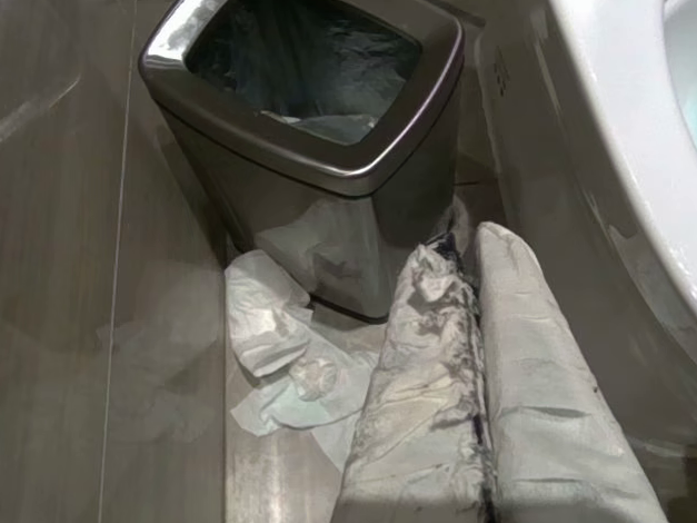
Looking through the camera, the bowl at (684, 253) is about 34.1cm away.
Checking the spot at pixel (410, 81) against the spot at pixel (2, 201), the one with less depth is the spot at pixel (2, 201).
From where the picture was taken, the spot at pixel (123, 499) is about 46.9cm away.
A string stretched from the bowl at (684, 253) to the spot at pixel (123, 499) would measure 36.7cm.
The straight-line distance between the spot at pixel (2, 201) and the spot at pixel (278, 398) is 40.5cm.
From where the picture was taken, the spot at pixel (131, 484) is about 48.4cm away.
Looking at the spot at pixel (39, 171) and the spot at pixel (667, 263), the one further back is the spot at pixel (39, 171).
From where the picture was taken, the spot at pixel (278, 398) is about 73.0cm away.
